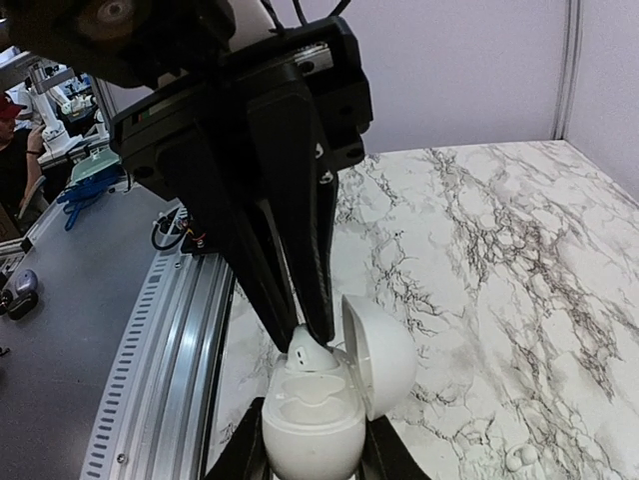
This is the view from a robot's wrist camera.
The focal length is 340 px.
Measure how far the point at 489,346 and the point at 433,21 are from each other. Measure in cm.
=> 57.2 centimetres
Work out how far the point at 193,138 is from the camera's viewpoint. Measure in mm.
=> 101 millimetres
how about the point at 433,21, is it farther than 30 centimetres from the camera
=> yep
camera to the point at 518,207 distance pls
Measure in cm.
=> 46.5 centimetres
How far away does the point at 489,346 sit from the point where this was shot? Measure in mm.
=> 304 millimetres
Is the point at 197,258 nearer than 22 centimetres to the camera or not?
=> nope
